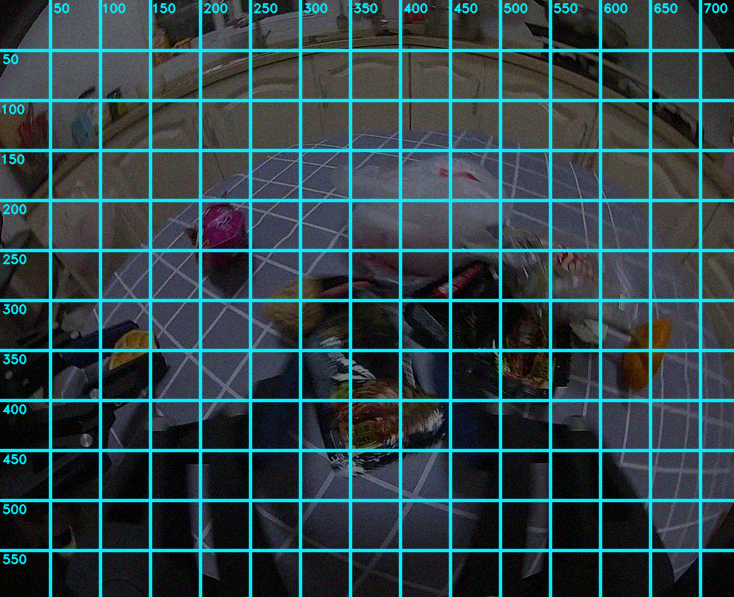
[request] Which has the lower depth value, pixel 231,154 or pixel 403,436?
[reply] pixel 403,436
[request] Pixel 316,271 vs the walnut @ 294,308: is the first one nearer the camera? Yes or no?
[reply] No
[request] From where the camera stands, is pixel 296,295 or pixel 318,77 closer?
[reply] pixel 296,295
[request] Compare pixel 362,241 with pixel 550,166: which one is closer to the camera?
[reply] pixel 362,241
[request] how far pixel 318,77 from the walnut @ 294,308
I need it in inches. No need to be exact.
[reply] 41
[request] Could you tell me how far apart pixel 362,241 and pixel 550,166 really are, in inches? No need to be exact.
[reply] 9
